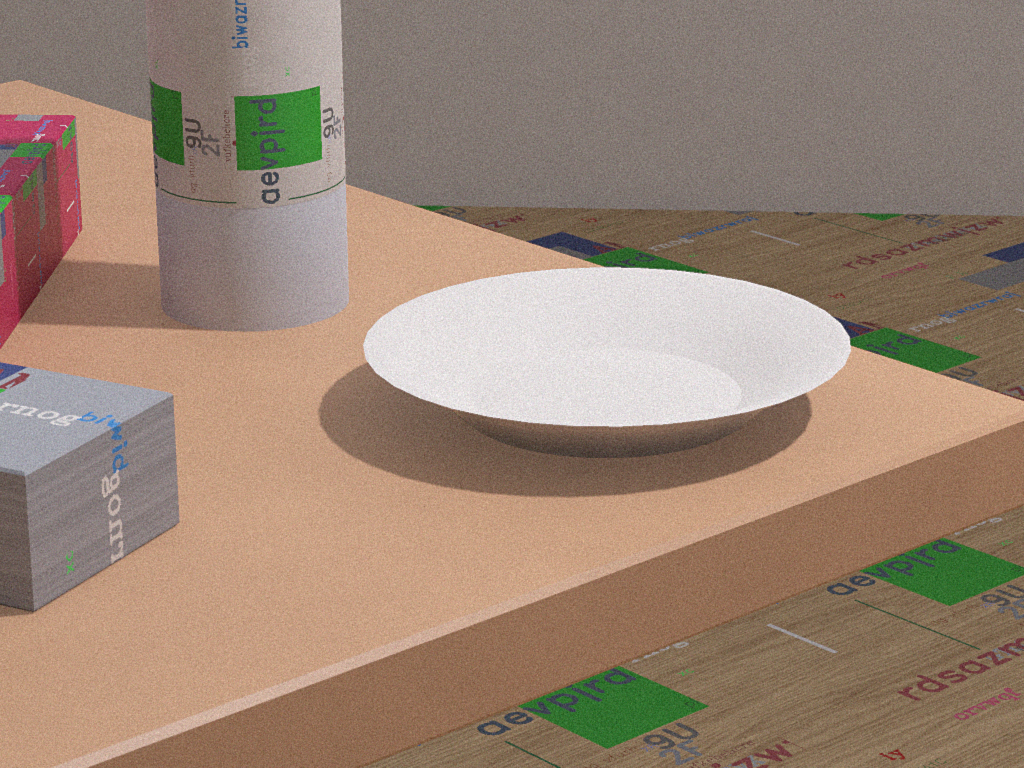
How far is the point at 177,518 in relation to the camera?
2.757 ft

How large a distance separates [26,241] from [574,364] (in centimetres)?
18.7

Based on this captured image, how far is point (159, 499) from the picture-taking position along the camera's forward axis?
83.1 centimetres

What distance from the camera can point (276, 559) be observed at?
32.25 inches

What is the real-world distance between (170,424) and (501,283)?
0.171m

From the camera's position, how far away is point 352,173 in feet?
12.385

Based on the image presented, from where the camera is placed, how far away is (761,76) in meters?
3.687

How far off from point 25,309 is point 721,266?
8.417ft

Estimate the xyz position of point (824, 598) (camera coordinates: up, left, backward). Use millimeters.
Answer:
(-180, -262, -2675)

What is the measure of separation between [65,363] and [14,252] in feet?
0.159

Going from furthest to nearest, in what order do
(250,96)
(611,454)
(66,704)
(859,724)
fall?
1. (859,724)
2. (250,96)
3. (611,454)
4. (66,704)

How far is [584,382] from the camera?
932mm

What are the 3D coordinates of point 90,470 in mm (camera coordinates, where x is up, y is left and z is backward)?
(-22, 106, -801)

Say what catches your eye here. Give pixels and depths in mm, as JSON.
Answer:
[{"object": "plate", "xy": [607, 357], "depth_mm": 952}]

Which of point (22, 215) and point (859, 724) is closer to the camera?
point (22, 215)

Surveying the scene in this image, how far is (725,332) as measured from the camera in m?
0.953

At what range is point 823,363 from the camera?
0.904m

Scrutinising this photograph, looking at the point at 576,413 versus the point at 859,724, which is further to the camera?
the point at 859,724
